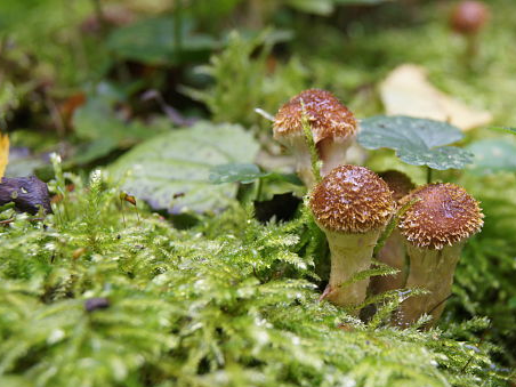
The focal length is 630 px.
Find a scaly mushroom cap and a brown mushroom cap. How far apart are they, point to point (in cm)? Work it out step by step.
Scaly mushroom cap: at (440, 216), depth ≈ 20.6 cm
Brown mushroom cap: at (352, 200), depth ≈ 19.7 cm
Offset in the image plane ≈ 2.9 cm
Depth offset = 20.6 − 19.7 = 0.9 cm
Distance = √(offset in the image plane² + depth offset²) = √(2.9² + 0.9²) = 3.0 cm
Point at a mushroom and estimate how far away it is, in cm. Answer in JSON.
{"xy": [351, 226], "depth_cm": 19.6}
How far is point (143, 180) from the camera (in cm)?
28.1
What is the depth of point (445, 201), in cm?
21.0
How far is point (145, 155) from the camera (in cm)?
30.0
